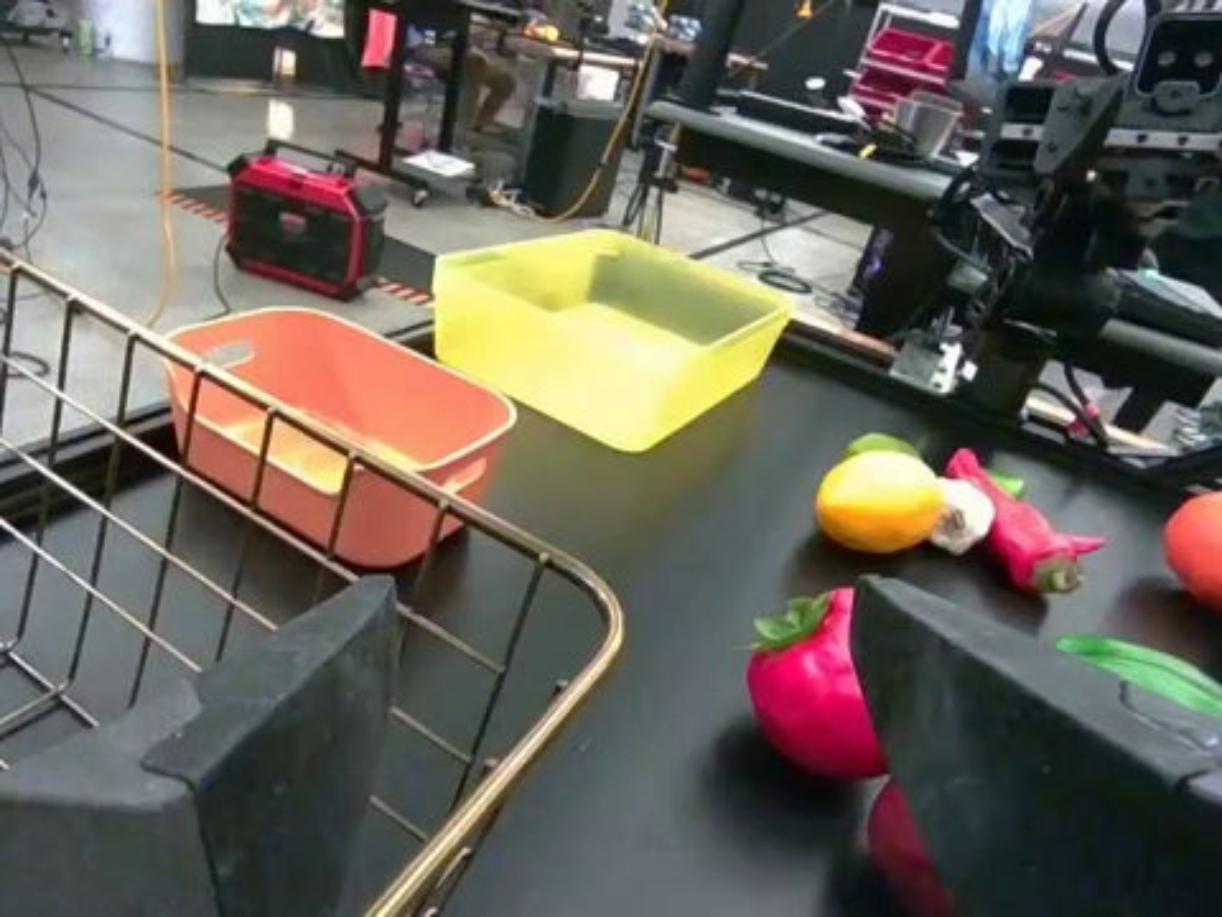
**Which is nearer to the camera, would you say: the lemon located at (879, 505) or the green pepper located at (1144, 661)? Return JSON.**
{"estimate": "green pepper"}

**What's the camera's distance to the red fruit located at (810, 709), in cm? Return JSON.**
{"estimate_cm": 28.2}

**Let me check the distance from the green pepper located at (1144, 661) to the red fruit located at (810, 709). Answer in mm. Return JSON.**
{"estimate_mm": 137}

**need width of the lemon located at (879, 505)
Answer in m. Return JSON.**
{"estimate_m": 0.066}

